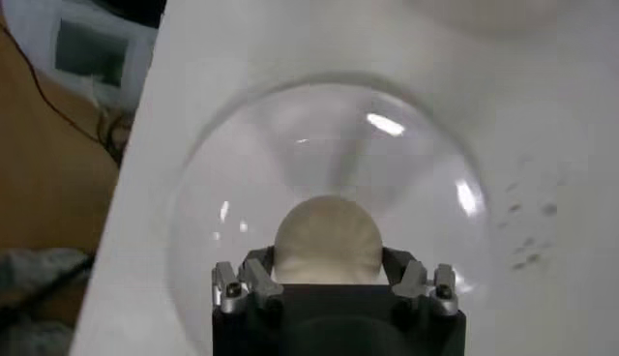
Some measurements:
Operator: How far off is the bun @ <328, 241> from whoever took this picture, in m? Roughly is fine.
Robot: Around 0.22 meters
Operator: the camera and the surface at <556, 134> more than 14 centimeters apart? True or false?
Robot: True
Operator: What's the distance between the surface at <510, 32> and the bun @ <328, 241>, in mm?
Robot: Around 299 millimeters
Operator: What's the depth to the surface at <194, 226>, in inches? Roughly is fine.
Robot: Around 12 inches
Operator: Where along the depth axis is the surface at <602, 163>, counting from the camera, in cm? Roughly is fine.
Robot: Around 34 centimeters
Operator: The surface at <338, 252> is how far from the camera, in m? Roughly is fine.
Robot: Around 0.22 meters
